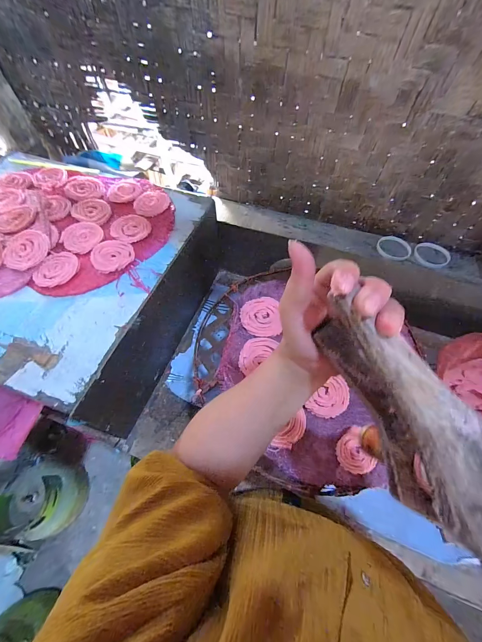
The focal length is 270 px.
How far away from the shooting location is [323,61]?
50.5 centimetres

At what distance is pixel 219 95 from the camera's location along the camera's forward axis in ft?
2.063

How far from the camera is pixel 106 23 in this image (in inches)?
23.55

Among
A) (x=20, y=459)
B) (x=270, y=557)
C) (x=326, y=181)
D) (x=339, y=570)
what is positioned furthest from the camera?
(x=20, y=459)

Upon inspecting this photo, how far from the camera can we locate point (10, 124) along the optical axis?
831 millimetres

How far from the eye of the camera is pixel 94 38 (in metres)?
0.633

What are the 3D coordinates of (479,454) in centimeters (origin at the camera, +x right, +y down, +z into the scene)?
(14.0, 7.9, 15.6)

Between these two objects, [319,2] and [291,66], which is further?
[291,66]

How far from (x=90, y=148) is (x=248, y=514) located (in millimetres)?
1124

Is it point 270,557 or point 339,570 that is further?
point 339,570

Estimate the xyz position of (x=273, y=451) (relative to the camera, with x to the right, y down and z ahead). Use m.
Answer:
(0.045, 0.182, 0.368)

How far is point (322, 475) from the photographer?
0.359 meters

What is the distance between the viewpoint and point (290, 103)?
58.3cm

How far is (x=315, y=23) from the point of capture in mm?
468

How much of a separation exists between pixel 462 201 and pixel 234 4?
0.637 metres

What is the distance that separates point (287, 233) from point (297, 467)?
61.1 centimetres

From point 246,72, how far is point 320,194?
0.326m

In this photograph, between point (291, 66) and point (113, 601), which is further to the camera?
point (291, 66)

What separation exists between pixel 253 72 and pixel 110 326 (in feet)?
1.977

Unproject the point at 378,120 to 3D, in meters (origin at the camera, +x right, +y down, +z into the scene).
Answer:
(0.287, -0.421, 0.555)

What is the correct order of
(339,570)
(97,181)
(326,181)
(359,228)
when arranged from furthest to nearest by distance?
(359,228), (326,181), (97,181), (339,570)

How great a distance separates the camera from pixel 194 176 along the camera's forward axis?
92.5 centimetres

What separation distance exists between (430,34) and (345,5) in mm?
147
